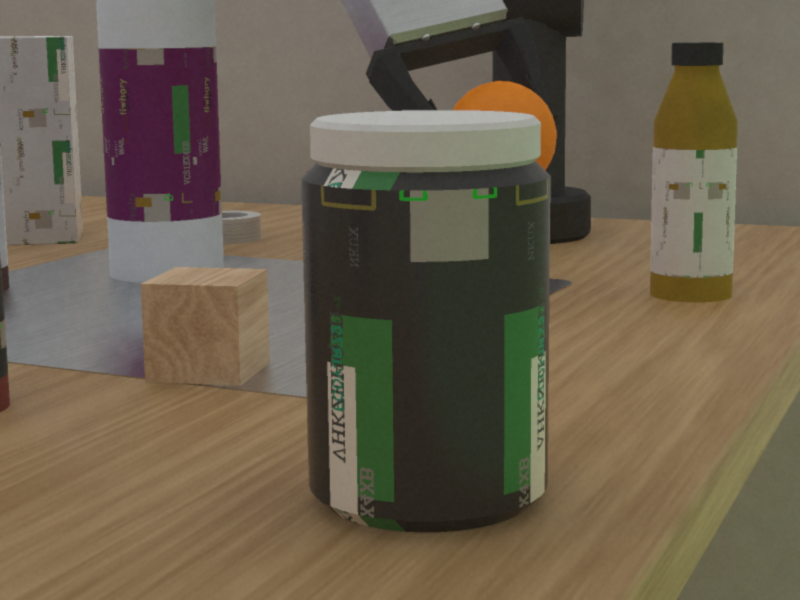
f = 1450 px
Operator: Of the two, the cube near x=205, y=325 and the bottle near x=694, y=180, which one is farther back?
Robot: the bottle
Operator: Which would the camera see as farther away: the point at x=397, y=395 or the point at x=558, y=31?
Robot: the point at x=558, y=31
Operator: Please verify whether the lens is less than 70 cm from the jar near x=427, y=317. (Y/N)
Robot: Y
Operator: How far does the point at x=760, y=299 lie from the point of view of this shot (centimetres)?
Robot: 86.6 cm
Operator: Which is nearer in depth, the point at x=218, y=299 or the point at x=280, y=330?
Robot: the point at x=218, y=299
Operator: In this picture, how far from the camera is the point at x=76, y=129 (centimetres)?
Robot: 115.1 cm
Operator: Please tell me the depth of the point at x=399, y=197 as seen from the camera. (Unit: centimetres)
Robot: 45.4 cm
